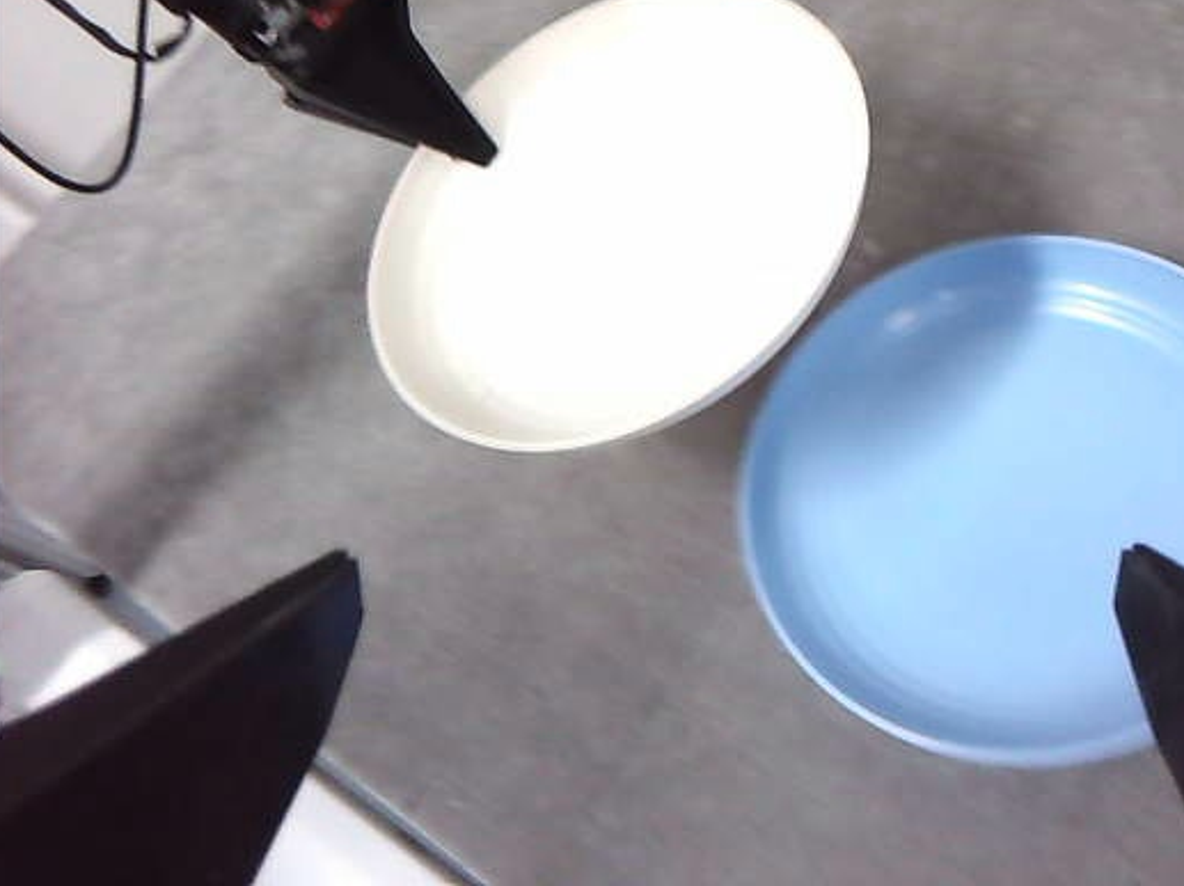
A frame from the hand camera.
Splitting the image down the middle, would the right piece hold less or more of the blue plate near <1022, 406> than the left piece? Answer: more
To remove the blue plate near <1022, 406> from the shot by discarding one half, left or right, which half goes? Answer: right
